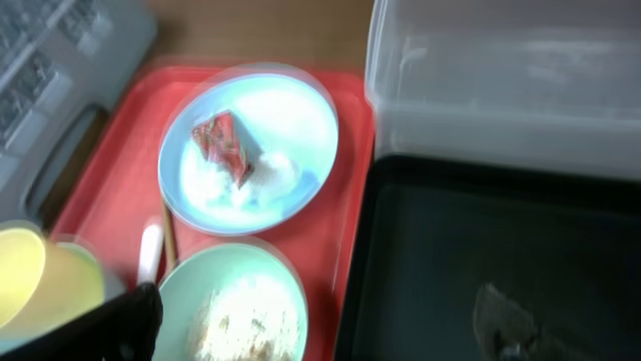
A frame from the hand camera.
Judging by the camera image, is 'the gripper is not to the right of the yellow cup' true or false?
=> false
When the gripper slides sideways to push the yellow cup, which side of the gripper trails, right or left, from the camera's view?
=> right
